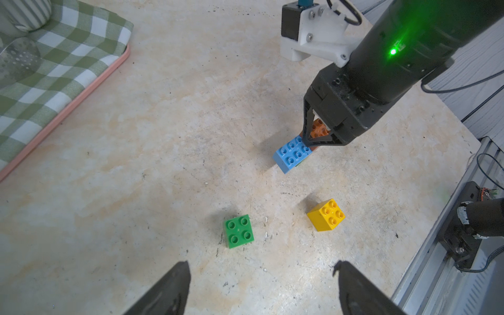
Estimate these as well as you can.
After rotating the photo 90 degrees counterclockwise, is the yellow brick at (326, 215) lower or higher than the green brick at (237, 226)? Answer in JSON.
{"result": "higher"}
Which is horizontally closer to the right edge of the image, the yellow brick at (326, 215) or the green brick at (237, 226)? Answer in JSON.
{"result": "the yellow brick"}
